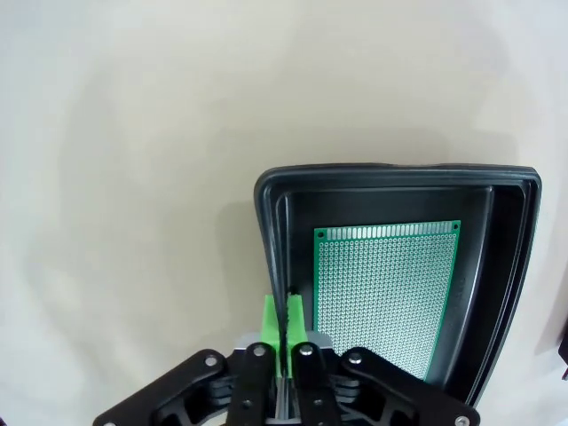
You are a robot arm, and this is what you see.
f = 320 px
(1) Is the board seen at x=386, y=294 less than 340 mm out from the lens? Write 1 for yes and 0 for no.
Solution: 1
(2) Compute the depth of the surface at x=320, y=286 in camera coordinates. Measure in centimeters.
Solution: 15.1
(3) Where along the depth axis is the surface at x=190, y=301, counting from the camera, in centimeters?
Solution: 16.1
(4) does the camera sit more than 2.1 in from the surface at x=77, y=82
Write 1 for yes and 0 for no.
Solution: 1
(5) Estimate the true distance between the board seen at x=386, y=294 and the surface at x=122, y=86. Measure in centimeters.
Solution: 16.4
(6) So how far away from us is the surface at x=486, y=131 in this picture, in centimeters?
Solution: 14.1
